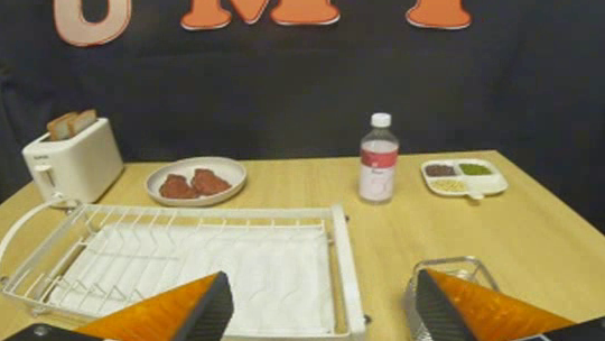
the spot at pixel column 194, row 128 depth value: 836 mm
the spot at pixel column 598, row 0 z-depth: 585 mm
distance between the spot at pixel column 295, row 73 and the spot at pixel column 598, row 0: 802 mm
range offset the spot at pixel column 295, row 140 behind the spot at pixel column 120, row 255: 342 mm
depth reading for the spot at pixel column 295, row 73: 756 mm
the spot at pixel column 120, row 255 → the spot at pixel column 295, row 140 length: 483 mm
camera range to the spot at pixel column 422, row 31: 693 mm
Distance (the spot at pixel column 422, row 31, the spot at pixel column 332, row 88): 242 mm
